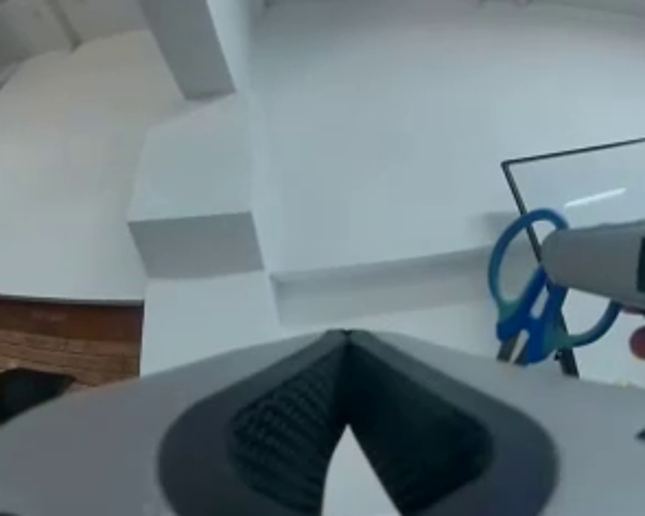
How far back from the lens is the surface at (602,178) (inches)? The camera is 34.9 in from the surface at (602,178).
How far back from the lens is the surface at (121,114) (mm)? Estimated at 1411 mm.
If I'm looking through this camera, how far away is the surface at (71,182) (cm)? That's 129.8 cm.
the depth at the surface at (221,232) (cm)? It's 97.5 cm away.
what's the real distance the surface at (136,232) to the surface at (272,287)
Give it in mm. Straight line: 458 mm.
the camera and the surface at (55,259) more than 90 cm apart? yes
